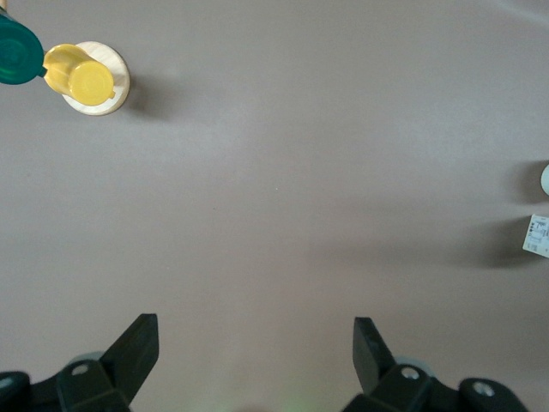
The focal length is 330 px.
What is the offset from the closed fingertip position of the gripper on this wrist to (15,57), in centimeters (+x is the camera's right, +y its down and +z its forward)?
(-27.8, -23.0, 20.0)

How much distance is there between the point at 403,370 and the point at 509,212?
0.679 meters

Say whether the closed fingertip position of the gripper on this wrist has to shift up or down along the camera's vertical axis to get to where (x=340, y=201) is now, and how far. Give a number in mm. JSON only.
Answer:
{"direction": "up", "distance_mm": 79}

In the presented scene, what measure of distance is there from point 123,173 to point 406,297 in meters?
0.615

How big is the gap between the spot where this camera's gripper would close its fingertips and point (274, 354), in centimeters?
58.7

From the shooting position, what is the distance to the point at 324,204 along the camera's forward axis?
0.649 metres

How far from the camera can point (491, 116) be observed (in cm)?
61.9

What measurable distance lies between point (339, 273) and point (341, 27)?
464 millimetres

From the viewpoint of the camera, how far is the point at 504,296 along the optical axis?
66.9cm

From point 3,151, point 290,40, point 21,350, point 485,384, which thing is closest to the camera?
point 485,384

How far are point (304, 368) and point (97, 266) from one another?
0.480 metres

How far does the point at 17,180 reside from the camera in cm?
65.5

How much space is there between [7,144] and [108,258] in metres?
0.294

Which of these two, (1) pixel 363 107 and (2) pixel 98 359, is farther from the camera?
(1) pixel 363 107

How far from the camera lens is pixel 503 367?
69.1 cm

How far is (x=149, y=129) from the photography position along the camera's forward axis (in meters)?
0.635

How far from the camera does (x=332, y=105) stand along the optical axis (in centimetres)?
62.2

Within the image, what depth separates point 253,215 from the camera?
0.655 meters

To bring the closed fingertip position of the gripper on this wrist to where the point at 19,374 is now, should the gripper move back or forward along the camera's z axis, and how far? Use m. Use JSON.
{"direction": "back", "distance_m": 0.066}

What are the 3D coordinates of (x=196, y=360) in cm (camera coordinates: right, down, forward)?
(-17.3, 32.2, 70.4)

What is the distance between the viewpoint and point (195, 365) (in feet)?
2.313

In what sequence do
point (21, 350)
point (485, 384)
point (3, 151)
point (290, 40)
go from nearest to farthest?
1. point (485, 384)
2. point (290, 40)
3. point (3, 151)
4. point (21, 350)

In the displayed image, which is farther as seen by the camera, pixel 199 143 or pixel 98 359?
pixel 199 143

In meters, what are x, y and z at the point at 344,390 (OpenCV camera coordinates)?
(0.144, 0.388, 0.707)

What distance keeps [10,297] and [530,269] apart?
3.504 feet

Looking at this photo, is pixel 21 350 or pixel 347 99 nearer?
pixel 347 99

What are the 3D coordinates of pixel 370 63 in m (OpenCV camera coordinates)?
(0.171, -0.270, 0.610)
